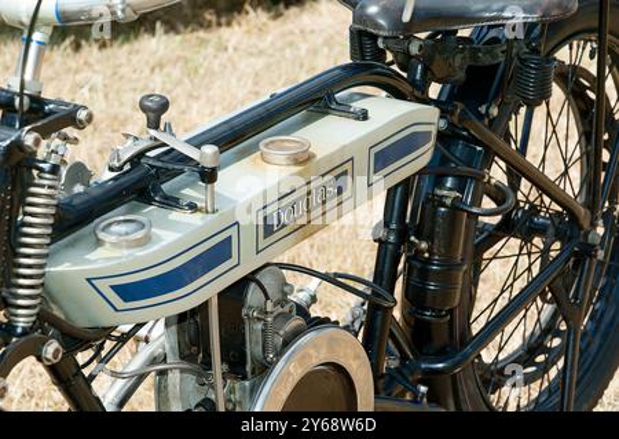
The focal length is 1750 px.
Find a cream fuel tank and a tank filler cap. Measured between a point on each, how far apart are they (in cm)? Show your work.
Cream fuel tank: at (241, 216), depth ≈ 230.5 cm
Tank filler cap: at (124, 231), depth ≈ 220.9 cm
Gap in the image plane ≈ 14.5 cm
Depth gap = 230.5 - 220.9 = 9.6 cm
Straight-line distance = √(gap in the image plane² + depth gap²) = √(14.5² + 9.6²) = 17.4 cm
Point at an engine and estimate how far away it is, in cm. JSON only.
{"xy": [266, 351], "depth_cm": 245.0}
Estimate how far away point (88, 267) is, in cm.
216.7
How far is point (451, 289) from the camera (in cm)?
288.3
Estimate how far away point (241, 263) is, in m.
2.33
